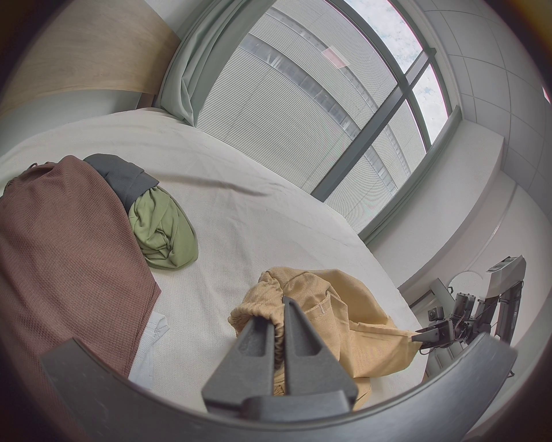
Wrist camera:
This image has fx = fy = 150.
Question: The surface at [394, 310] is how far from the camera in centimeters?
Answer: 50.2

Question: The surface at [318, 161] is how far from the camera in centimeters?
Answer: 131.1

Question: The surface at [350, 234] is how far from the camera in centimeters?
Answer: 111.5

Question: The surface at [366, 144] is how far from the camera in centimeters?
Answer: 117.5

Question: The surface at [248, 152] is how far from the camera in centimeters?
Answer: 109.2

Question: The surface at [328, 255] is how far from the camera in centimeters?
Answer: 52.6

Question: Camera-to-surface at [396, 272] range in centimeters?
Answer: 146.2

